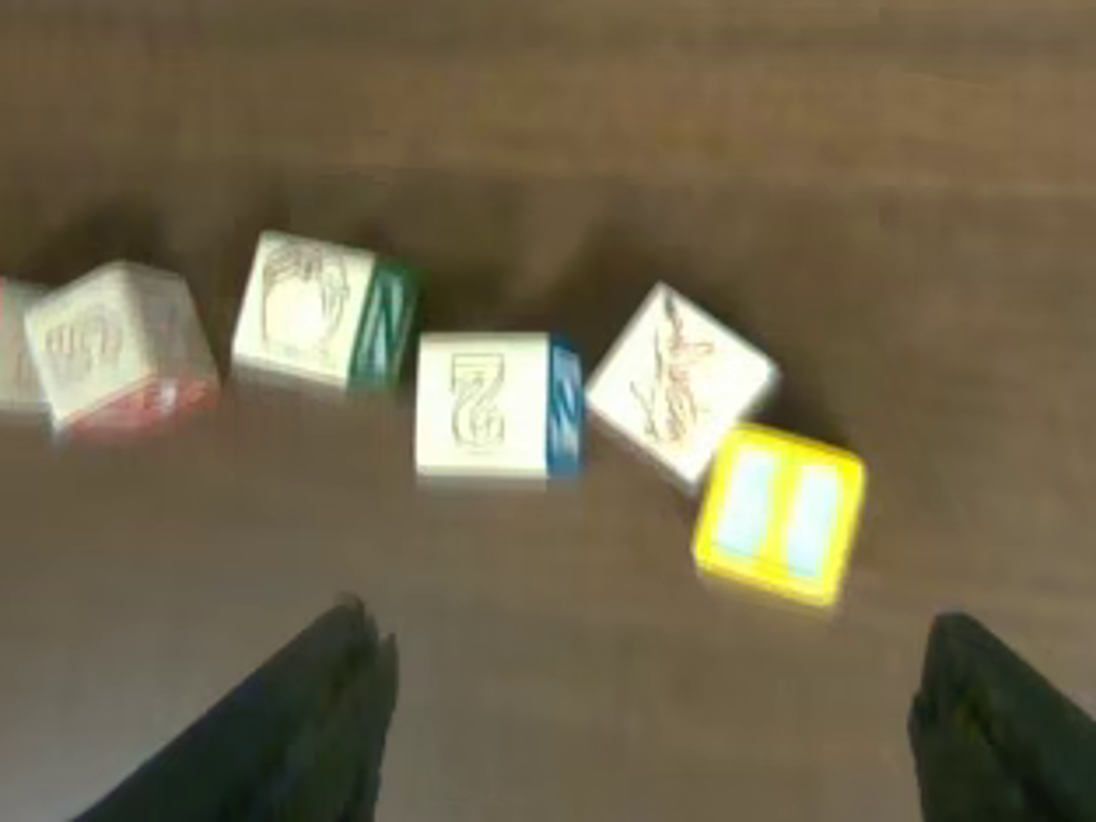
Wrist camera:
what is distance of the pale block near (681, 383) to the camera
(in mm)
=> 241
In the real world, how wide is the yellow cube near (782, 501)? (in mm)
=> 30
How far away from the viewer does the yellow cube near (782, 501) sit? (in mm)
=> 232
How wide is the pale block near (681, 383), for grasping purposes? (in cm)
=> 3.1
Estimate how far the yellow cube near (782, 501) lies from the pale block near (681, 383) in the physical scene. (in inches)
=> 1.3
